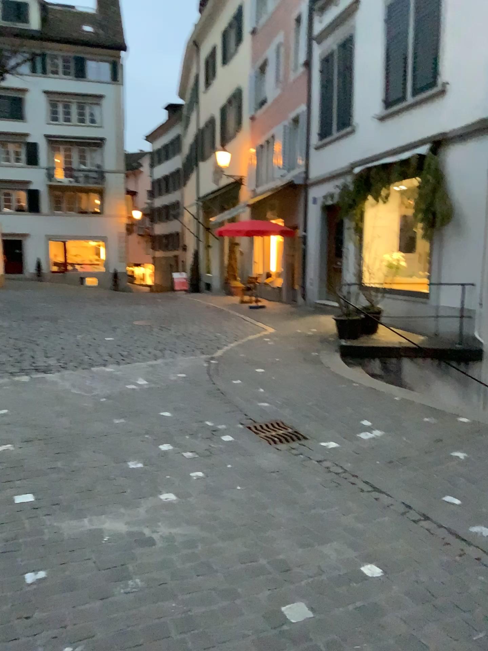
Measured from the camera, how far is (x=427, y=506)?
306 centimetres

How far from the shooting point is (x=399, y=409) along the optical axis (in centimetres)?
477

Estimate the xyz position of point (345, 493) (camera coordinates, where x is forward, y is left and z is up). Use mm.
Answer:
(3227, -616, -1049)

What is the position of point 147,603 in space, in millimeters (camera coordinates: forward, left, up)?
(2141, 380, -1131)

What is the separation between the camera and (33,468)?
346 cm

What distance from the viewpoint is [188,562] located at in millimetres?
2432

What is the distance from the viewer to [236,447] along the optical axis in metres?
3.99

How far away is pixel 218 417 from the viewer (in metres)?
4.69

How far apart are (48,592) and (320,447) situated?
7.45 feet

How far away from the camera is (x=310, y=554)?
253cm

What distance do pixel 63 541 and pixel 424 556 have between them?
172cm

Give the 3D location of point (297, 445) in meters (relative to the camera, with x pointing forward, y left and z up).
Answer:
(4.05, -0.41, -0.95)

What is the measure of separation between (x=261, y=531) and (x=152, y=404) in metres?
2.43

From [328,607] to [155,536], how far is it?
36.4 inches

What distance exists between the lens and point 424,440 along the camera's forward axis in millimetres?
4062

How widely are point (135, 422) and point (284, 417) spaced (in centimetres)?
128

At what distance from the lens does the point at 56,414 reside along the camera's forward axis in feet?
14.9
